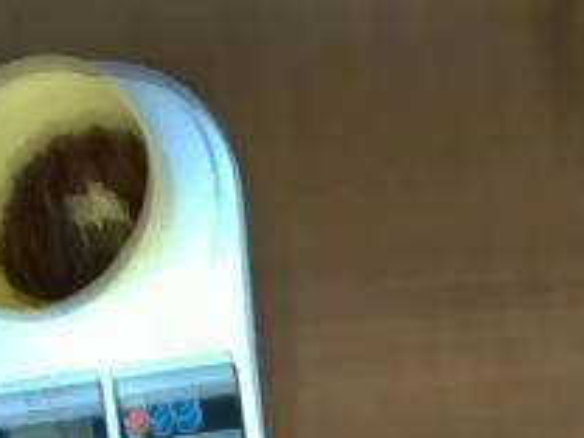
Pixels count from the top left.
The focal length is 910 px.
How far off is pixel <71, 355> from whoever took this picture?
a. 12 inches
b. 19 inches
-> b
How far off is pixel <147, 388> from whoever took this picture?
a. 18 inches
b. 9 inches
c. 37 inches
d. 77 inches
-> a
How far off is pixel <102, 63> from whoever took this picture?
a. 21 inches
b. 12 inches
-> a
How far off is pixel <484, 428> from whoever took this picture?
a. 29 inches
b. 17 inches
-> b
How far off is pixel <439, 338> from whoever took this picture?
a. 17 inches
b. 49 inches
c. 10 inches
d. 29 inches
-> a
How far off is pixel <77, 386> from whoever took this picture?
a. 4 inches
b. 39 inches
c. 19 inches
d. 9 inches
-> c
